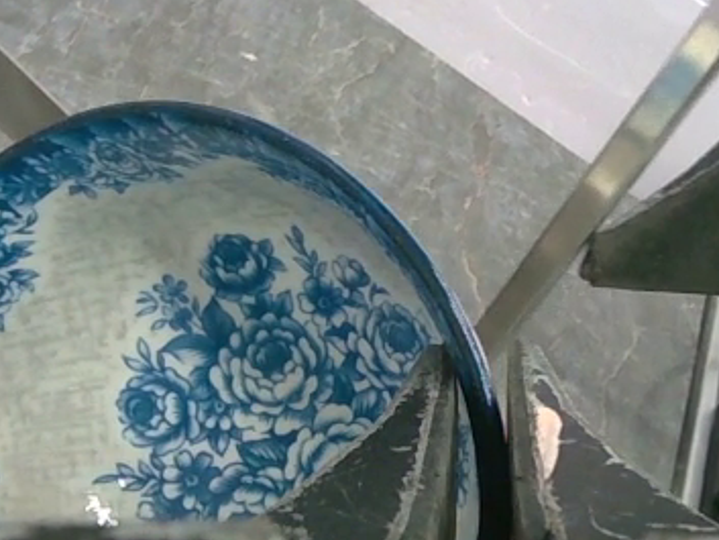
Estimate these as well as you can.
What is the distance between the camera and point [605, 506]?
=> 80 mm or so.
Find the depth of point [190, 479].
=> Approximately 192 mm.
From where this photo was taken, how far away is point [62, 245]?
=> 172 mm or so.
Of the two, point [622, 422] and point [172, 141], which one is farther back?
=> Looks like point [622, 422].
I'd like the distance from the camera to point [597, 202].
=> 216 mm, roughly.
